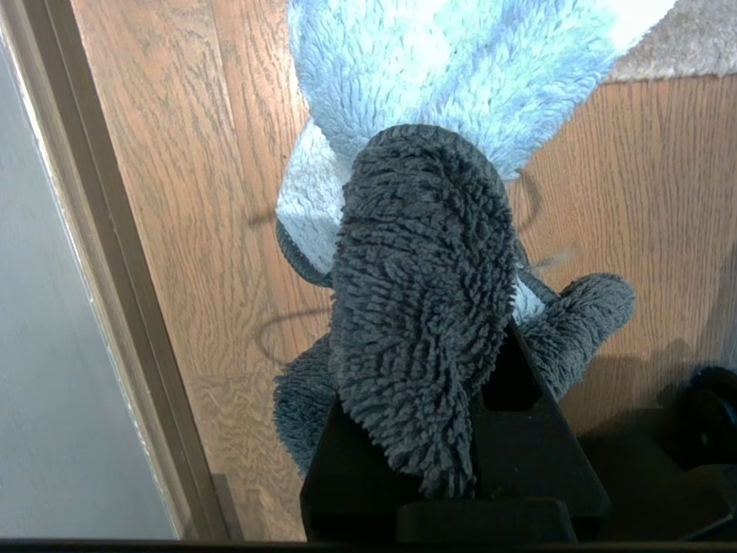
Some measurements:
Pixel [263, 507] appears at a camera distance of 63 cm.
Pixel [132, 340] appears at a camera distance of 48 cm.
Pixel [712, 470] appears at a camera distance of 37 cm.
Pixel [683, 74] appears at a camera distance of 41 cm.
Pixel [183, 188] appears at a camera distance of 48 cm.
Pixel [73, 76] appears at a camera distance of 42 cm.
